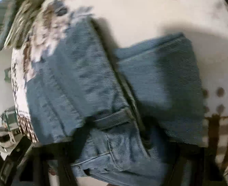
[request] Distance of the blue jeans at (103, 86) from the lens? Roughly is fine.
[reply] 11 cm
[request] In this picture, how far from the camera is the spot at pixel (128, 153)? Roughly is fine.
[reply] 10 cm
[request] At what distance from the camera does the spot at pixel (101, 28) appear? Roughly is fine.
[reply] 12 cm
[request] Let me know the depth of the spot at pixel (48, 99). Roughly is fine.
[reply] 17 cm
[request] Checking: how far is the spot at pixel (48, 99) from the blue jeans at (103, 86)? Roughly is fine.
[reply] 13 cm
